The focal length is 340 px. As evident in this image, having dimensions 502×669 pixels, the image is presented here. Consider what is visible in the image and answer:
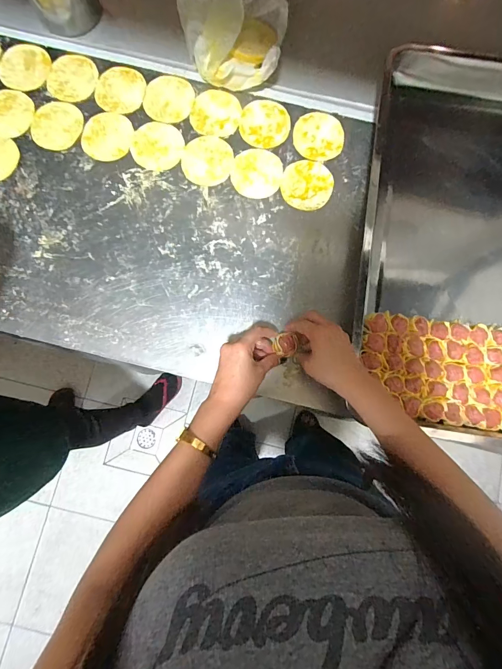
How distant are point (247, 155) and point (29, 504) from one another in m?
1.350

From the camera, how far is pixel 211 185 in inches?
21.66

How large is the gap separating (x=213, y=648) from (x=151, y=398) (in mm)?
1080

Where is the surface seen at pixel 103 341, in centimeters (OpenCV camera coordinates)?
(-22.1, 1.0, 50.9)

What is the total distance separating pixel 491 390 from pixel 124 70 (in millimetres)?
766

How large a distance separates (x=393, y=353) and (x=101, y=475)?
120.4 cm

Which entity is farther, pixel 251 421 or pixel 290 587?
pixel 251 421

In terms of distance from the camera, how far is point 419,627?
6.33 inches

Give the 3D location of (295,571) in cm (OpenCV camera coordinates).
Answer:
(2.4, 12.9, 18.5)

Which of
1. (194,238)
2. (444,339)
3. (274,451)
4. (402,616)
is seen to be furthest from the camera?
(274,451)

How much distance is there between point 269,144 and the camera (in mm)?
561

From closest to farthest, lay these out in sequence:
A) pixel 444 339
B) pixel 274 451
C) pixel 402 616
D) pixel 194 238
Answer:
pixel 402 616, pixel 444 339, pixel 194 238, pixel 274 451

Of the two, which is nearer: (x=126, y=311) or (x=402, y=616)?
(x=402, y=616)

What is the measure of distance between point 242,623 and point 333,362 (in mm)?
285

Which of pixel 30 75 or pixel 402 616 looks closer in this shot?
pixel 402 616

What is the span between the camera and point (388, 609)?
0.550ft

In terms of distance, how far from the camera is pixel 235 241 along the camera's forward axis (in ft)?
1.763

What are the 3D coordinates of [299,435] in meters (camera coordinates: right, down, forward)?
(0.172, 0.361, 1.210)

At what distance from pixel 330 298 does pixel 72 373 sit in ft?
3.887

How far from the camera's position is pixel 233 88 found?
22.44 inches

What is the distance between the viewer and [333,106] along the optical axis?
57.6 cm

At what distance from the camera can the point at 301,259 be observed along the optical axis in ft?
1.754

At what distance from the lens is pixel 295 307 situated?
523 millimetres
